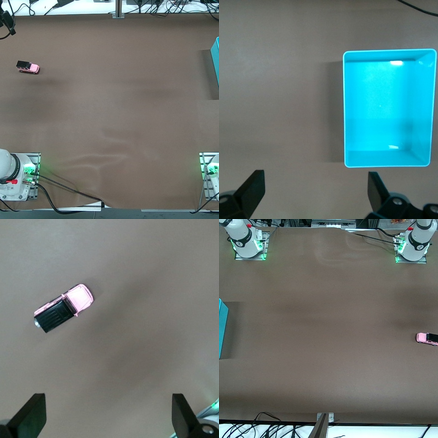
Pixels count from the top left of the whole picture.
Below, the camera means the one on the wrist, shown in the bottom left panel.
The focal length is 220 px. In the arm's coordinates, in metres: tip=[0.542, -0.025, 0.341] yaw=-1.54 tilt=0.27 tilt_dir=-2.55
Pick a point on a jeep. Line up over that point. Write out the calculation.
Jeep: at (63, 309)
Going straight down, the gripper lands at: (95, 297)
Error right in the picture ≈ -0.068 m
Error up in the picture ≈ -0.011 m
Picture right, in the arm's axes = (cos(yaw), sin(yaw)) = (cos(-1.54), sin(-1.54)) = (0.031, -1.000)
Picture up, in the arm's axes = (-sin(yaw), cos(yaw)) = (1.000, 0.031)
Move = error right × picture right + error up × picture up = -0.068 × (0.031, -1.000) + (-0.011) × (1.000, 0.031) = (-0.013, 0.068) m
Goal = tip + move = (0.542, -0.025) + (-0.013, 0.068) = (0.529, 0.043) m
Length of the move = √((-0.013)² + 0.068²) = 0.069 m
Lined up before moving (within 0.02 m)? 0.069 ≥ 0.02, so no
